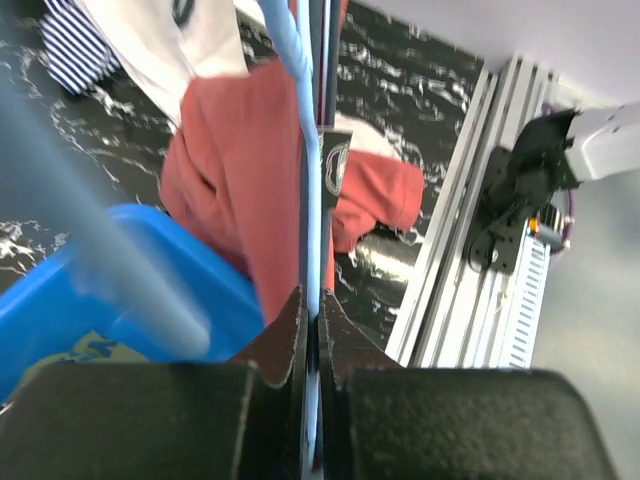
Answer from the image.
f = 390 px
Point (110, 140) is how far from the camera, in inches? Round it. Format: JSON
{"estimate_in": 19}

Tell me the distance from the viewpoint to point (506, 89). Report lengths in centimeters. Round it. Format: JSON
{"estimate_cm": 65}

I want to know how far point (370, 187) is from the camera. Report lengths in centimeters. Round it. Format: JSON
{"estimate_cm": 47}

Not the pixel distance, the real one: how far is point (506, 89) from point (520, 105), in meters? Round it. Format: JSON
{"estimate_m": 0.04}

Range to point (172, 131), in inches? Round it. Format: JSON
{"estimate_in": 20}

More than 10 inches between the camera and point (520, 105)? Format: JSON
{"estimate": true}

